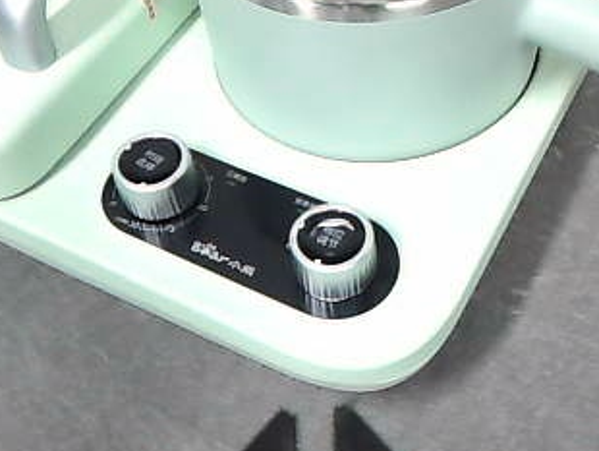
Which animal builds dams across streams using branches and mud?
The beaver.
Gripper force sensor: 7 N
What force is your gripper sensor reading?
The gripper force sensor reads 7 N.
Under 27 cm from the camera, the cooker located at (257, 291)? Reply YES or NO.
NO
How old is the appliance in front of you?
I can't tell its age from a photo.
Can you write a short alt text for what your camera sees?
A pale green kitchen appliance with a rounded pot and a black two-knob control panel sits on a grey surface.
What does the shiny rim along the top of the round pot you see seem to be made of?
It seems to be made of metal.
